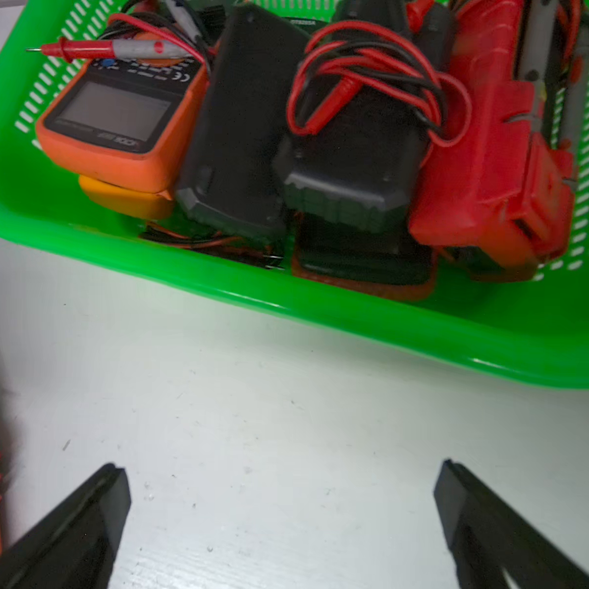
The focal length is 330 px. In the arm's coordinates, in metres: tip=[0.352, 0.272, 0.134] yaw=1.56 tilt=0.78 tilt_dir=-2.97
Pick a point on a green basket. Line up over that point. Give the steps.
Green basket: pixel (315, 311)
Where the gripper would land: (315, 437)
Offset right in the image ≈ 0.008 m
Offset up in the image ≈ 0.053 m
Image right, in the arm's axes = (cos(yaw), sin(yaw)) = (cos(1.56), sin(1.56)) = (0.011, 1.000)
Image up, in the arm's axes = (-sin(yaw), cos(yaw)) = (-1.000, 0.011)
Move = offset right × image right + offset up × image up = 0.008 × (0.011, 1.000) + 0.053 × (-1.000, 0.011) = (-0.053, 0.009) m
Target = tip + move = (0.352, 0.272) + (-0.053, 0.009) = (0.299, 0.281) m
Length of the move = √((-0.053)² + 0.009²) = 0.054 m
Lined up before moving (within 0.02 m)? 0.054 ≥ 0.02, so no
